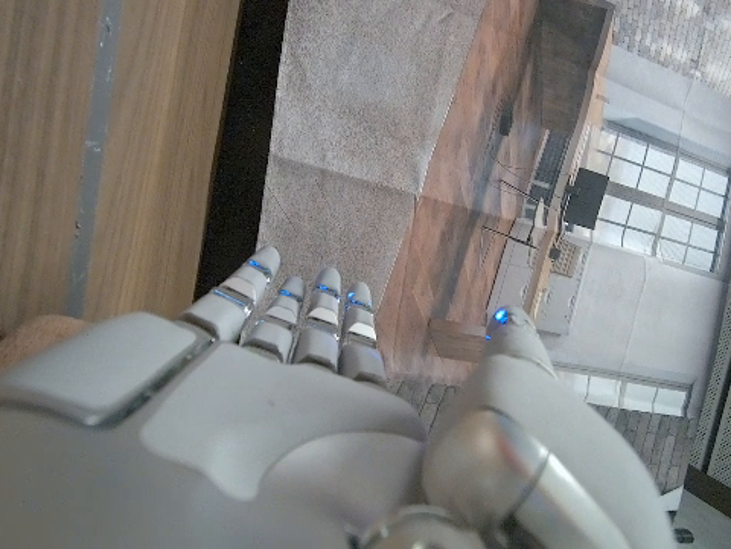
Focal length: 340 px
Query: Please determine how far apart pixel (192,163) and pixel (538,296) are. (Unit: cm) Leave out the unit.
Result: 47.9
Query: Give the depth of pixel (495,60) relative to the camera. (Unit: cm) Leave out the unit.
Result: 44.7
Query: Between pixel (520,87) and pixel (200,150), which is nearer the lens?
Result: pixel (200,150)
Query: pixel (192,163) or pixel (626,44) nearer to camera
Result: pixel (192,163)
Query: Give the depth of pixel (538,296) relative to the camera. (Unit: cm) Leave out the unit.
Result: 49.4
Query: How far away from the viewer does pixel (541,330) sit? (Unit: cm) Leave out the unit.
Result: 50.0
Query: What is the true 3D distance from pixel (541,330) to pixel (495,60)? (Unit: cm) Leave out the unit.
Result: 35.7
